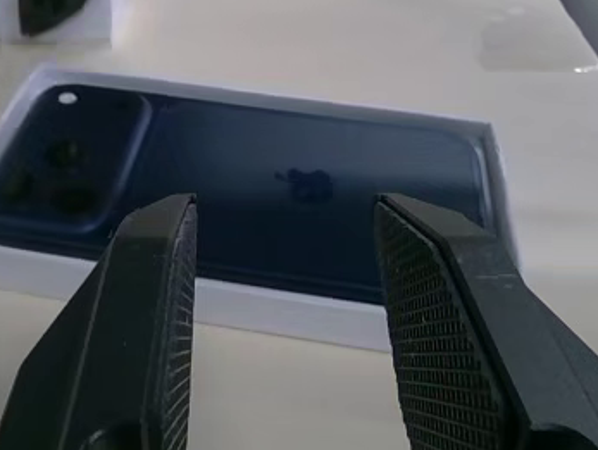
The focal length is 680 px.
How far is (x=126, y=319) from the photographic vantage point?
6.5 cm

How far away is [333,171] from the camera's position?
22.4 cm

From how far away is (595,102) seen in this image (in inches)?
11.51

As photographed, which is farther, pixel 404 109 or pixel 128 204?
pixel 404 109

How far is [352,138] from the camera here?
23.6cm

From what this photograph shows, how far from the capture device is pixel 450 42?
1.032 ft

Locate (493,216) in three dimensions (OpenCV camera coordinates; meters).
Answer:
(0.061, -0.003, 0.223)

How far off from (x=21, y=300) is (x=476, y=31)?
23.9 cm

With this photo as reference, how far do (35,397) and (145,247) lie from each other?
2.0 cm

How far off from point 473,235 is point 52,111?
0.182m

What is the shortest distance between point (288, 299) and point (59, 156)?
3.46 inches

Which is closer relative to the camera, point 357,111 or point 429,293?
point 429,293

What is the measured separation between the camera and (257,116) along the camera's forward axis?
235 millimetres

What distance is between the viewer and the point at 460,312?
7.0 cm

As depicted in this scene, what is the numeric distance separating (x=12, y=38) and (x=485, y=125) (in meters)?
0.193

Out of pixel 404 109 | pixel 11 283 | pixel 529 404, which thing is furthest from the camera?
pixel 404 109

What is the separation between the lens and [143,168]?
0.212 metres

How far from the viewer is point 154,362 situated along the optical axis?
0.062 metres

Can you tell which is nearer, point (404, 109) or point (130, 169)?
point (130, 169)

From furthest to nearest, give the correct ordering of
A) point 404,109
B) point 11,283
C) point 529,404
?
point 404,109 > point 11,283 > point 529,404

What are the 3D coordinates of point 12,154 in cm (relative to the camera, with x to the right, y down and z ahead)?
(-9.3, -2.3, 21.0)

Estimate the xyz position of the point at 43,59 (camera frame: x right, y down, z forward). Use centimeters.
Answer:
(-10.5, -6.8, 26.4)

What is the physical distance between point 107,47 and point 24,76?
0.038 m
